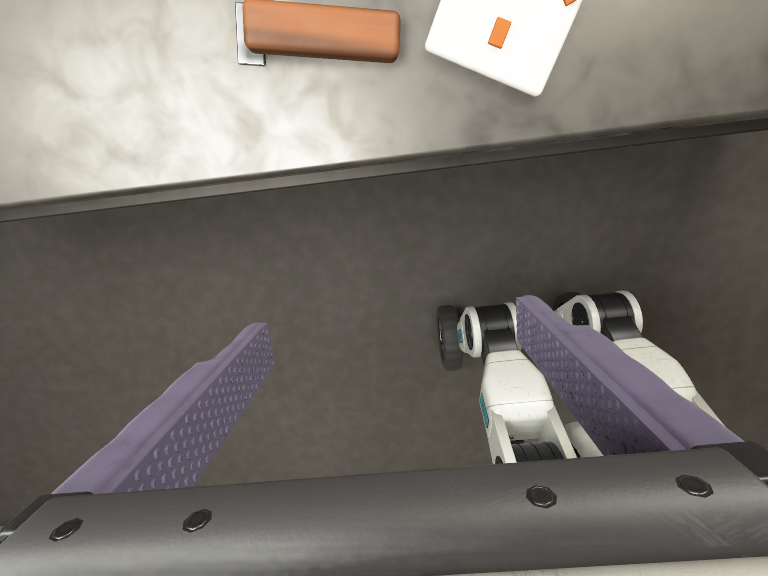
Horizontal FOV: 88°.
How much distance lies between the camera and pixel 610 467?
0.069 meters

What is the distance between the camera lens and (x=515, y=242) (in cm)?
128.9

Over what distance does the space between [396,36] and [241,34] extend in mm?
169

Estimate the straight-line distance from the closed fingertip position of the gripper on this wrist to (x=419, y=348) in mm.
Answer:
1206

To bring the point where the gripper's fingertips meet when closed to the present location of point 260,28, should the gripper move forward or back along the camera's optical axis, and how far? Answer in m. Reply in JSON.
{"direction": "forward", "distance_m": 0.188}

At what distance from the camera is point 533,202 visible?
1.255m

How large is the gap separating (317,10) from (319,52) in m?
0.036

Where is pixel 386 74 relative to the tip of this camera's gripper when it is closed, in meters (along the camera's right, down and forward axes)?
(-0.001, -0.262, 0.236)

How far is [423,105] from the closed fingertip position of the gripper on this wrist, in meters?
0.338

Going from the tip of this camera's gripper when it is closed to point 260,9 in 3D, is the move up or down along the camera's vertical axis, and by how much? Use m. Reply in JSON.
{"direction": "up", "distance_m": 0.298}

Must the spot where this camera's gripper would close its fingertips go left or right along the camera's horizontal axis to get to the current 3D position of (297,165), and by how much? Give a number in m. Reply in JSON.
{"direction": "left", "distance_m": 0.107}

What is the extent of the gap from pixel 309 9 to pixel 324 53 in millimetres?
40

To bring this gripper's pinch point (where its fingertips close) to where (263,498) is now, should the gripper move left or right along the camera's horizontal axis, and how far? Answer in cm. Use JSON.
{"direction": "left", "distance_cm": 2.6}

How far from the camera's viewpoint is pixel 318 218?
50.34 inches

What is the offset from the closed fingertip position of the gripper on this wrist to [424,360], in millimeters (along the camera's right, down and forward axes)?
(140, 235, 1196)

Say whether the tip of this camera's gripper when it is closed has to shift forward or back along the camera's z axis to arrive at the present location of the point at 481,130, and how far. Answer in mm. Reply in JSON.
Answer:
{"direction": "forward", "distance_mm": 249}

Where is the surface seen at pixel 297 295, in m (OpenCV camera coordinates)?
(-0.295, 0.026, 1.348)

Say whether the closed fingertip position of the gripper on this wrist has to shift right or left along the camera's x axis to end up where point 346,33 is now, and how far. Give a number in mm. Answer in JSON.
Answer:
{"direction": "left", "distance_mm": 42}

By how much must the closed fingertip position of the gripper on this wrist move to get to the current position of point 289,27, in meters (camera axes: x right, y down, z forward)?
(-0.099, -0.285, 0.190)

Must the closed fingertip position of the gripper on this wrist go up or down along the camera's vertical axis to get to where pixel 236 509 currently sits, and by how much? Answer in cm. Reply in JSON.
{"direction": "down", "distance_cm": 1.7}
